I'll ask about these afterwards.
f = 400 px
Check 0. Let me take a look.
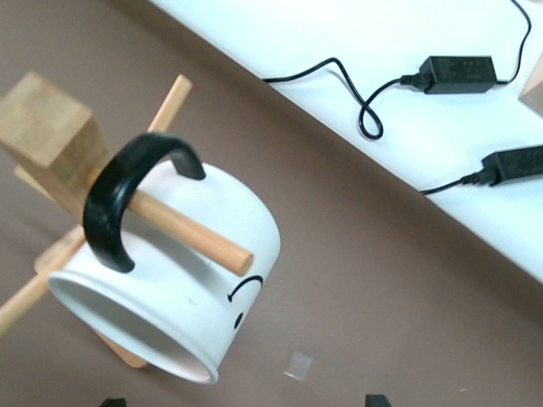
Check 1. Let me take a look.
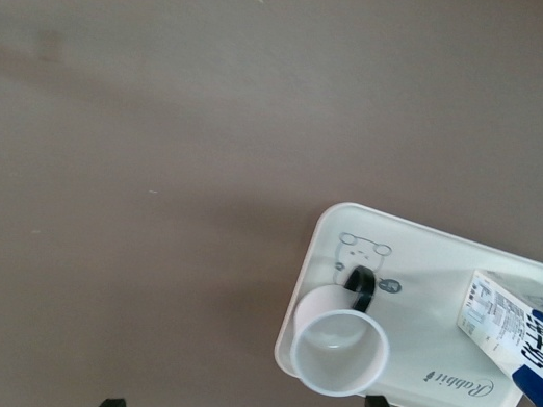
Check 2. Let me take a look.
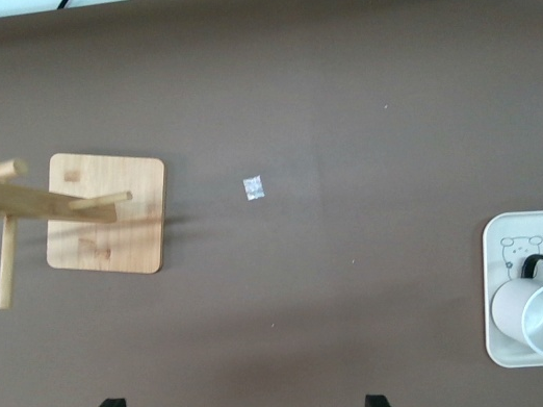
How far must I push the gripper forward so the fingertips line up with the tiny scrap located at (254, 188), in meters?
approximately 0.416m

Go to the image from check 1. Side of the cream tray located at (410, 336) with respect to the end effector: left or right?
right

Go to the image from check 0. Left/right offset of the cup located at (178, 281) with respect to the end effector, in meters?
left by 0.030m

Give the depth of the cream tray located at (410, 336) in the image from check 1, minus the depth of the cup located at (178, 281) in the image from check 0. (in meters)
0.310m

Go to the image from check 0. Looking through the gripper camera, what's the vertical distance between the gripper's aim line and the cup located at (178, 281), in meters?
up by 0.050m

